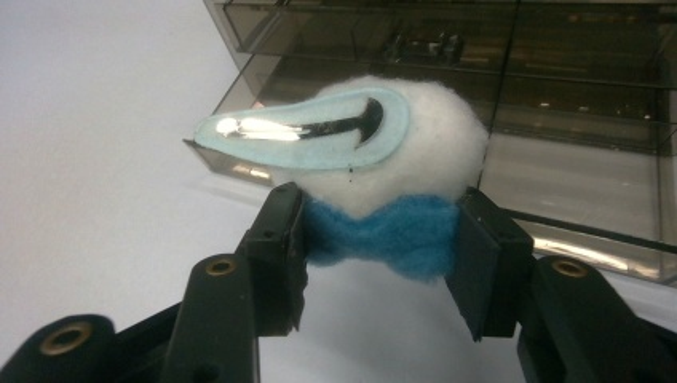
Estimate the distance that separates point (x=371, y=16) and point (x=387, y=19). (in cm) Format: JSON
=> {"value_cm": 0.8}
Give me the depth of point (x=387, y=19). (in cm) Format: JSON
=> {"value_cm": 15.8}
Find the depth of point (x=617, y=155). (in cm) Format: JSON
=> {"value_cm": 16.5}
